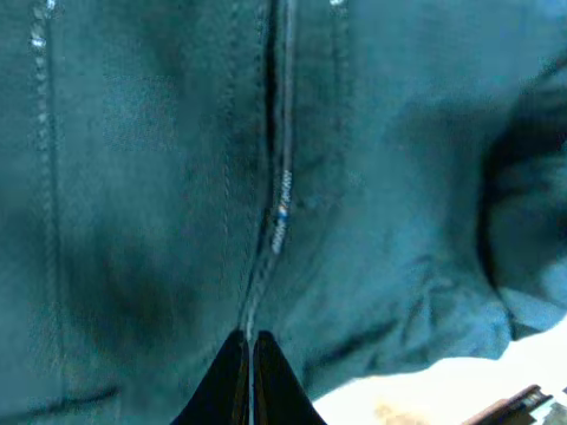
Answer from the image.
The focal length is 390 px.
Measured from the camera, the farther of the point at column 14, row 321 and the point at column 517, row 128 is the point at column 517, row 128.
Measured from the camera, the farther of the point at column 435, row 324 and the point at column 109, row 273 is the point at column 435, row 324.
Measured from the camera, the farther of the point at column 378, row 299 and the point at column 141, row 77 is the point at column 378, row 299.
